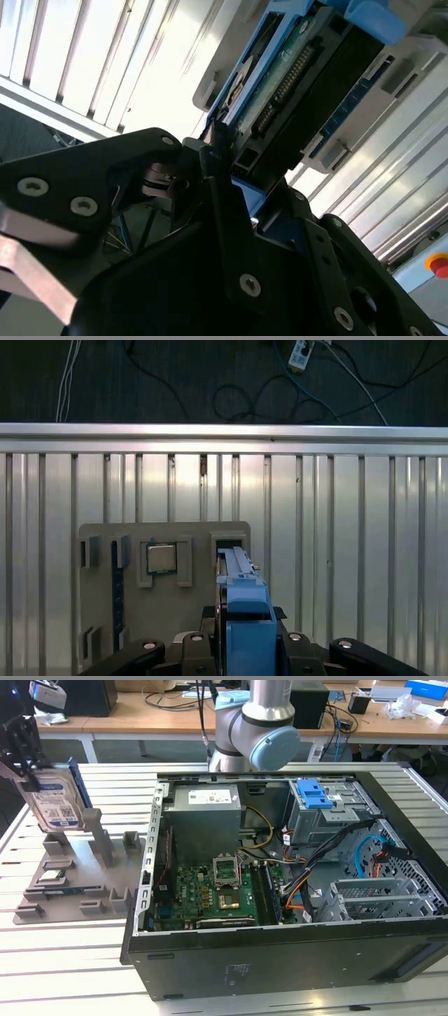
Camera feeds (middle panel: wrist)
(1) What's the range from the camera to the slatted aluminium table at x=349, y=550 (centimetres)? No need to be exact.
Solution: 35
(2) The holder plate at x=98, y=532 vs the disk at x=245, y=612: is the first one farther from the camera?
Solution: yep
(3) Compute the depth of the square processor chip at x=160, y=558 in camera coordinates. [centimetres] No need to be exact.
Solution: 33
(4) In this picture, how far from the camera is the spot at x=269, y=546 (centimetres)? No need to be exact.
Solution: 35
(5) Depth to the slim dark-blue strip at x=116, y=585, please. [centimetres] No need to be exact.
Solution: 32
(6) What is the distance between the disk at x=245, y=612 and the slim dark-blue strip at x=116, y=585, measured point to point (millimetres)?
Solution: 242
